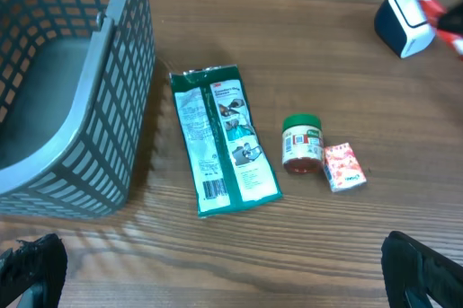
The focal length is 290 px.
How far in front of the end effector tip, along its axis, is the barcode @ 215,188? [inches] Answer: around 12.8 in
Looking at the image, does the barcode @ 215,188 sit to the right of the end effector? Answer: no
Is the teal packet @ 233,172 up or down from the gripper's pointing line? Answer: down
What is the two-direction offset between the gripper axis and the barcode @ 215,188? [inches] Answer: left by 1.0 in and down by 7.7 in
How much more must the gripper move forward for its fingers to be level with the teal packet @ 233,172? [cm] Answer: around 34.7 cm
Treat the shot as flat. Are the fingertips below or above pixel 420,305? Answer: above
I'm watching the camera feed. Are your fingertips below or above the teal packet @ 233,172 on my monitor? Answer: below
